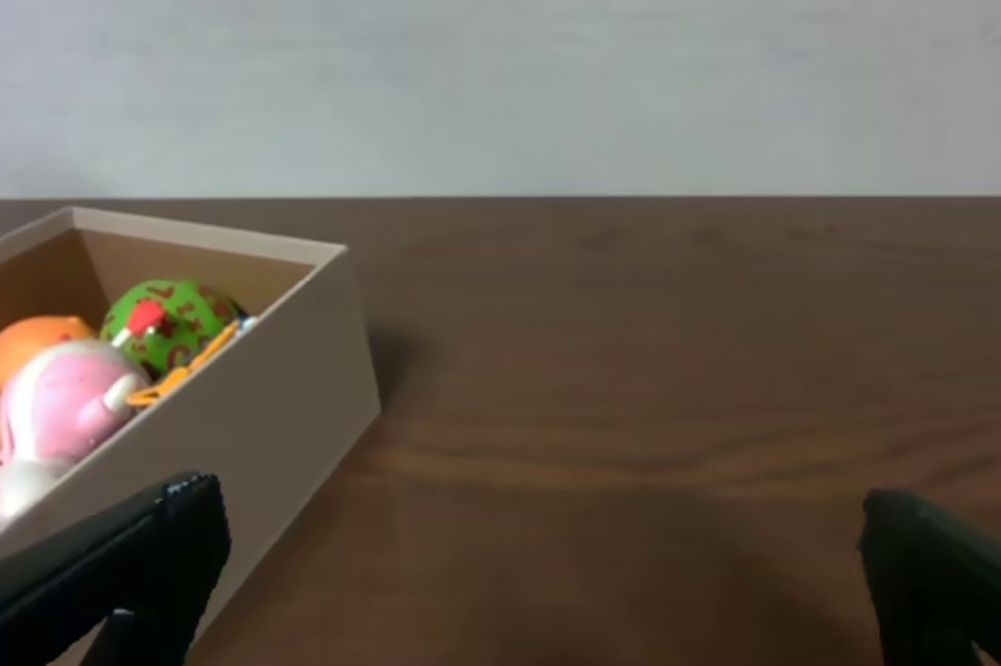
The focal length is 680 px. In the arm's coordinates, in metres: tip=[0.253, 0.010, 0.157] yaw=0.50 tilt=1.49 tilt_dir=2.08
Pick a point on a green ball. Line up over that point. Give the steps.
Green ball: pixel (202, 311)
Going straight down, the gripper lands: below the picture
Gap right in the picture ≈ -0.176 m
Gap up in the picture ≈ 0.220 m
Picture right, in the arm's axes = (cos(yaw), sin(yaw)) = (cos(0.50), sin(0.50)) = (0.878, 0.479)
Picture up, in the arm's axes = (-sin(yaw), cos(yaw)) = (-0.479, 0.878)
Move = gap right * picture right + gap up * picture up = -0.176 * (0.878, 0.479) + 0.220 * (-0.479, 0.878) = (-0.260, 0.109) m
New position = tip + move = (0.253, 0.010) + (-0.260, 0.109) = (-0.007, 0.119) m
Distance to move = sqrt((-0.260)^2 + 0.109^2) = 0.282 m
Lined up before moving (within 0.02 m)? 0.282 >= 0.02, so no
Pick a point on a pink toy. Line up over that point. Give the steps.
Pink toy: pixel (63, 401)
Going straight down, the gripper lands: below the picture
Gap right in the picture ≈ -0.198 m
Gap up in the picture ≈ 0.146 m
Picture right, in the arm's axes = (cos(yaw), sin(yaw)) = (cos(0.50), sin(0.50)) = (0.878, 0.479)
Picture up, in the arm's axes = (-sin(yaw), cos(yaw)) = (-0.479, 0.878)
Move = gap right * picture right + gap up * picture up = -0.198 * (0.878, 0.479) + 0.146 * (-0.479, 0.878) = (-0.244, 0.033) m
New position = tip + move = (0.253, 0.010) + (-0.244, 0.033) = (0.009, 0.043) m
Distance to move = sqrt((-0.244)^2 + 0.033^2) = 0.246 m
Lined up before moving (within 0.02 m)? 0.246 >= 0.02, so no
